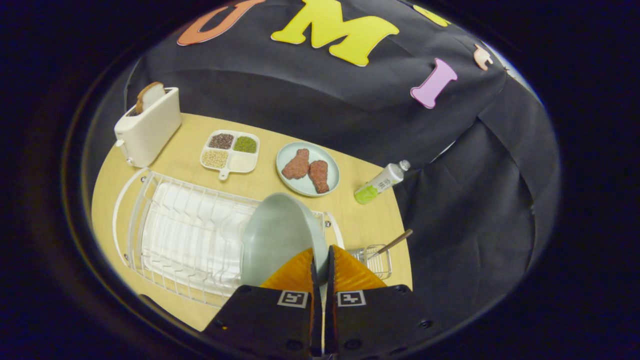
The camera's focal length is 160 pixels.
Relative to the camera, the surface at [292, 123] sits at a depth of 58.2 cm.
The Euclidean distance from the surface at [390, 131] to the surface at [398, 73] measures 31.4 cm.
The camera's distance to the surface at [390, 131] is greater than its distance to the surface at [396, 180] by 24.4 cm.
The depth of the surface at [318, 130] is 62.6 cm.
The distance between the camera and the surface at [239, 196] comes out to 33.0 cm.
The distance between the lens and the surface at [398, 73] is 39.5 cm.
